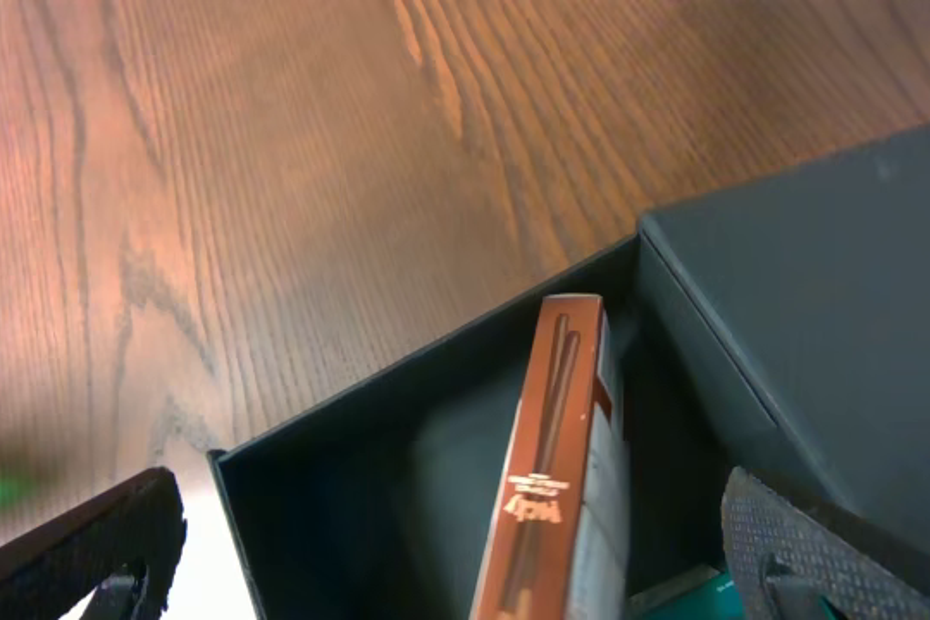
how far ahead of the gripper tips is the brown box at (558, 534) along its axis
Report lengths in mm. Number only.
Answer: 29
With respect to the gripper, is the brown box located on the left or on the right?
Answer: right
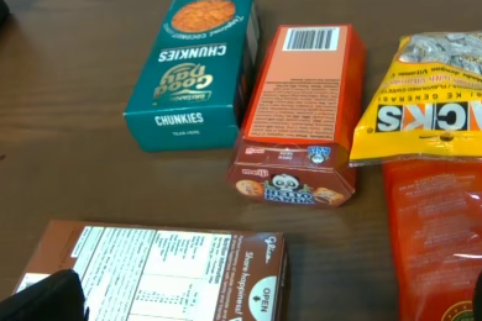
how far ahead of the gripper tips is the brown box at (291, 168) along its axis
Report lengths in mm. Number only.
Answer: 136
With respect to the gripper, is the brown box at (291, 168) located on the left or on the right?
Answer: right
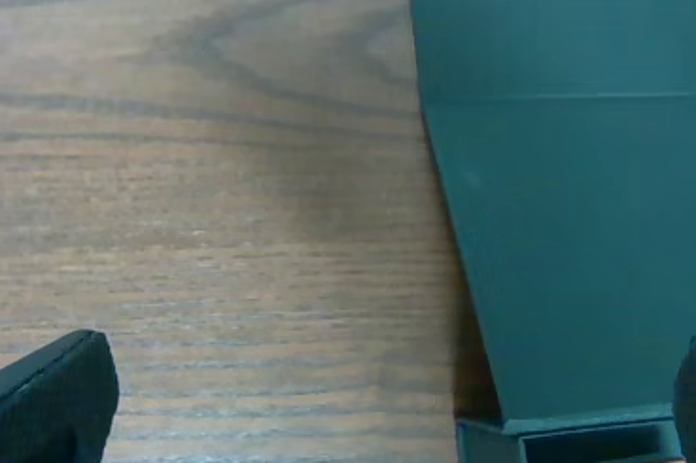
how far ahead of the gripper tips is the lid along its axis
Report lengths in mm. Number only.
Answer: 170
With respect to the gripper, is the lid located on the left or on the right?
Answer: right
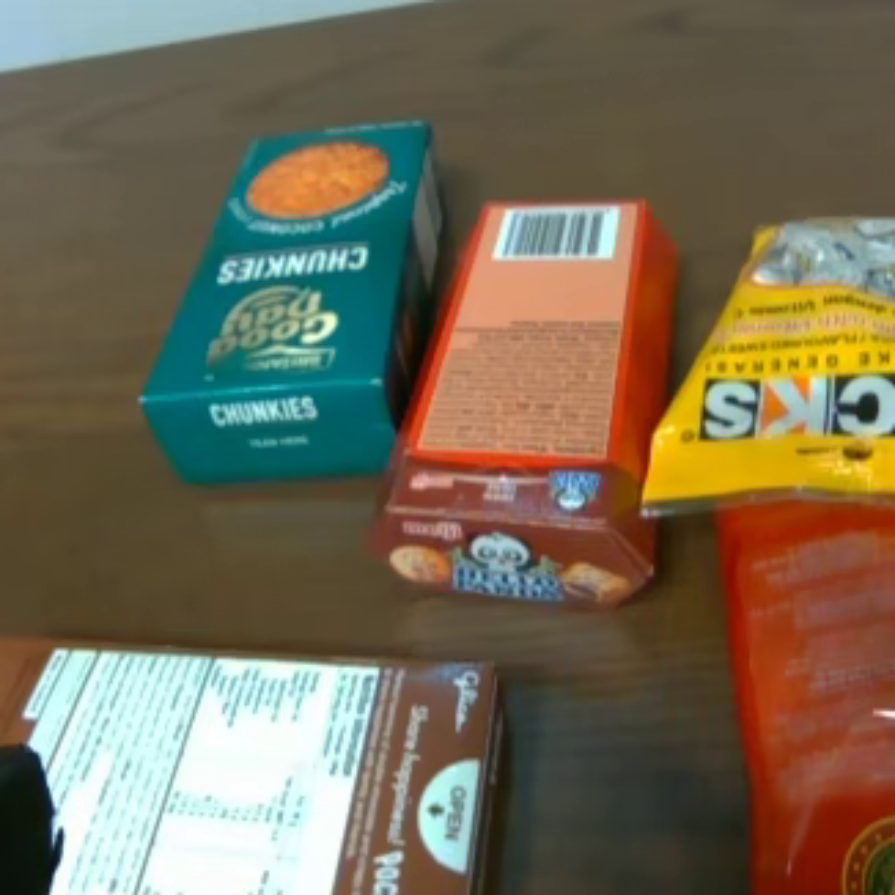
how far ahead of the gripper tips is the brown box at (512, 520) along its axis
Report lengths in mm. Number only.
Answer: 136
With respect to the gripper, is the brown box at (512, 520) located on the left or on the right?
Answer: right
